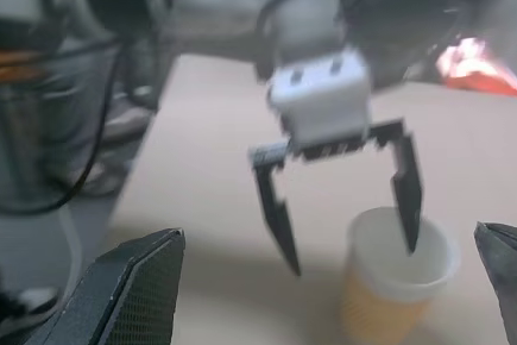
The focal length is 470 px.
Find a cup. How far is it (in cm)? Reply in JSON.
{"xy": [391, 283], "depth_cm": 28.9}
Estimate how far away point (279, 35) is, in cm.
28.1
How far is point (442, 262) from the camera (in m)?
0.309
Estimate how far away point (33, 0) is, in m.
0.277
